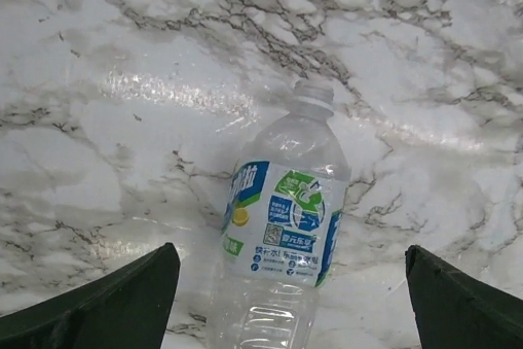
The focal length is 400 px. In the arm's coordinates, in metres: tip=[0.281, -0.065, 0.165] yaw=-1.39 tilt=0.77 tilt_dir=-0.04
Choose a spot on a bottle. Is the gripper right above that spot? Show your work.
Bottle: at (291, 178)
Going straight down, the gripper lands at: (266, 215)
Error right in the image ~ 0.015 m
Error up in the image ~ 0.022 m
Image right, in the arm's axes = (cos(yaw), sin(yaw)) = (cos(-1.39), sin(-1.39)) = (0.180, -0.984)
Image up, in the arm's axes = (-sin(yaw), cos(yaw)) = (0.984, 0.180)
Move = error right * image right + error up * image up = 0.015 * (0.180, -0.984) + 0.022 * (0.984, 0.180) = (0.024, -0.011) m
New position = tip + move = (0.281, -0.065) + (0.024, -0.011) = (0.305, -0.076) m
Length of the move = sqrt(0.024**2 + (-0.011)**2) = 0.026 m
Lined up (within 0.02 m)? 0.026 >= 0.02, so no
